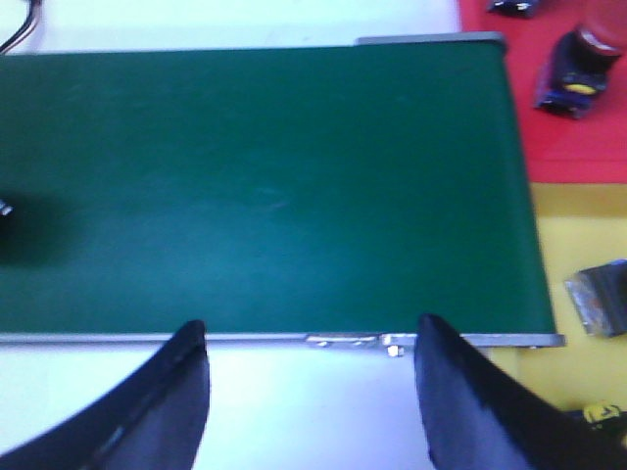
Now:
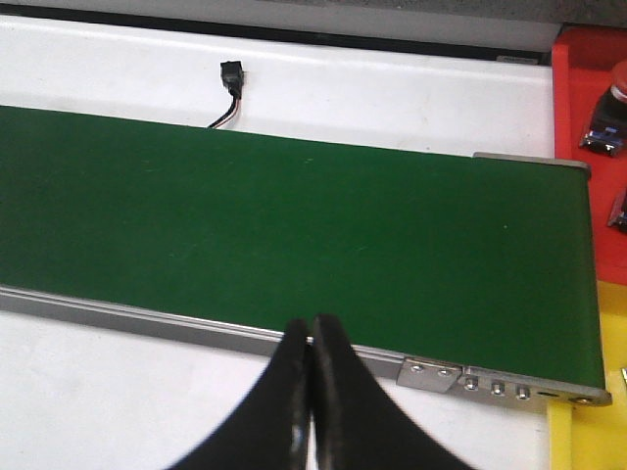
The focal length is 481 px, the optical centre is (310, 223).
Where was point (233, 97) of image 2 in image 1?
[30, 3]
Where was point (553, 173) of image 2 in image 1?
[460, 53]
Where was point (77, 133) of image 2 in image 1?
out of view
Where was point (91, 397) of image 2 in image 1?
out of view
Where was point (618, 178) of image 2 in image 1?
[539, 45]
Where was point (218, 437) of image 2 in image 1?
on the gripper
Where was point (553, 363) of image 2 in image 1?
[490, 311]
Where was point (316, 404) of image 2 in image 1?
on the gripper
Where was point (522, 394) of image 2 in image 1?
hidden
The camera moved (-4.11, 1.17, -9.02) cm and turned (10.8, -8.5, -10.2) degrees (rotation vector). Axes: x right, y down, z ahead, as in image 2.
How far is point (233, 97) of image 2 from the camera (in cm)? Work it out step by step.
In image 1: (30, 3)
Lens distortion: small
With the camera's turn undone = (30, 3) rotated by (-10.8, 8.5, 10.2) degrees = (163, 81)
Shift in x = 163 - 233 = -70 px
Pixels from centre = 163 - 310 = -147 px
Depth = (focal length * move right - pixels from centre * move ahead) / shift = (481 * (-4.11) - (-147) * (-9.02)) / (-70) = (-1976.91 - 1325.94) / (-70) = -3302.85 / (-70) = 47.2 cm
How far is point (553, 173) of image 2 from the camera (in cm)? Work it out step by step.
In image 1: (460, 53)
Lens distortion: small
With the camera's turn undone = (460, 53) rotated by (-10.8, 8.5, 10.2) degrees = (555, 178)
Shift in y = 178 - 173 = 5 px, too small to triangulate
Depth ~ 33.3 cm
